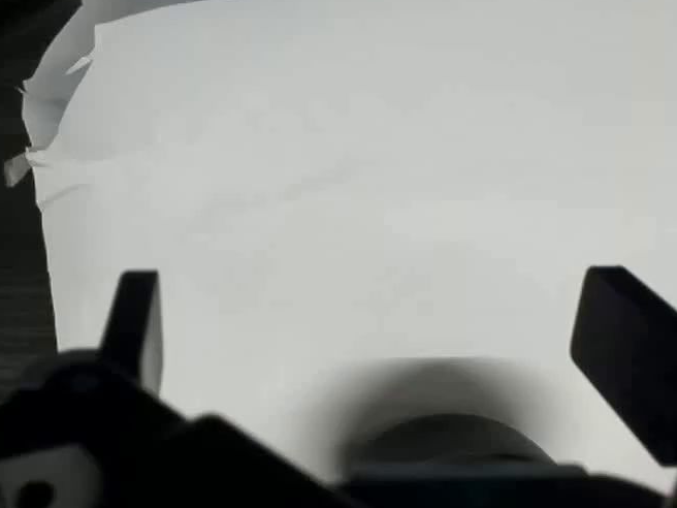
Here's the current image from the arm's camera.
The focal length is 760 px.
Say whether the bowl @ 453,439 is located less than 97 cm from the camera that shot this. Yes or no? Yes.
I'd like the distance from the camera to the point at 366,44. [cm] 41.1 cm.
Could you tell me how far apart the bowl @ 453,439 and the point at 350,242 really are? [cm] 14.4 cm.
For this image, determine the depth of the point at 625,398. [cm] 15.0 cm.
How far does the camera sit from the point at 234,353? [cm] 49.8 cm.
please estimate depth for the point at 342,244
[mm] 479 mm.
